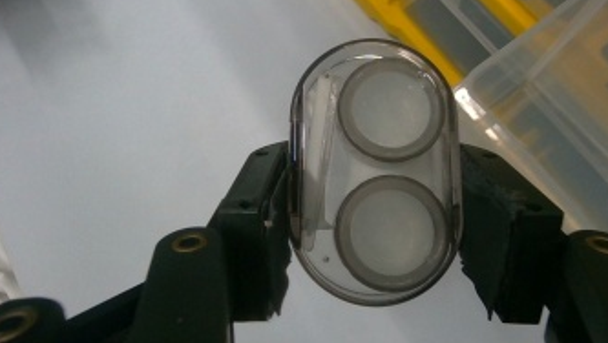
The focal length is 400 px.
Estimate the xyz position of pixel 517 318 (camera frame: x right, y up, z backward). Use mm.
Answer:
(40, -28, -73)

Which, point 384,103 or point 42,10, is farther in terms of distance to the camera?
point 42,10

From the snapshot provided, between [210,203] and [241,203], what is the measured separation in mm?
244

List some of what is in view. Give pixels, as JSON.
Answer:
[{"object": "open clear drawer", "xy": [603, 99]}, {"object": "clear oval case", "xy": [375, 170]}]

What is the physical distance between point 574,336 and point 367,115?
51mm

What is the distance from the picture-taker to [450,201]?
8.2 centimetres

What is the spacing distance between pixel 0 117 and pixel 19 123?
0.69 inches

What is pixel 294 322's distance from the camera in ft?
0.934

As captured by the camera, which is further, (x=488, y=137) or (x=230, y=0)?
(x=230, y=0)

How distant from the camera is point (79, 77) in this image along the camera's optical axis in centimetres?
34.9

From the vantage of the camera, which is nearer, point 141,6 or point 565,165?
point 565,165

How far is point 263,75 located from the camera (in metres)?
0.333

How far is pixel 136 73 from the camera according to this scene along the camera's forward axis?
0.345 meters

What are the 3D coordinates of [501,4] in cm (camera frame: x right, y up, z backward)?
(10.4, 8.8, -19.8)

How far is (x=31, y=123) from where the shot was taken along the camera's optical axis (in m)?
0.342

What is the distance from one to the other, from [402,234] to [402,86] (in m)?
0.030

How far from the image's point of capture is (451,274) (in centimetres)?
28.1

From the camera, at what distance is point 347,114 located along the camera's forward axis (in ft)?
0.259
